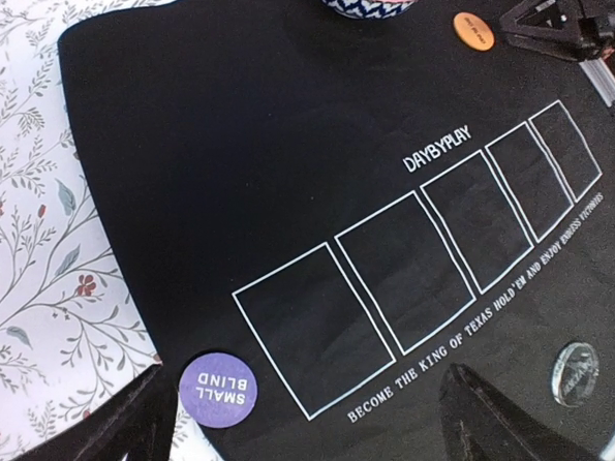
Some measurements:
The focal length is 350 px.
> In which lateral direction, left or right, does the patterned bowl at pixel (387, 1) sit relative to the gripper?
For the patterned bowl, it's right.
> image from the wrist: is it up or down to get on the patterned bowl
The answer is up.
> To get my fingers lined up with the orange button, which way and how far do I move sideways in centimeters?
Maybe 17.4 centimetres to the right.
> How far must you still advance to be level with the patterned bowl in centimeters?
The patterned bowl is 21.0 centimetres ahead.
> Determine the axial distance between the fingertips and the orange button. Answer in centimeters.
About 29.1 centimetres.
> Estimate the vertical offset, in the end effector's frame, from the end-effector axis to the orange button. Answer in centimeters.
Nudge it 11.8 centimetres up.
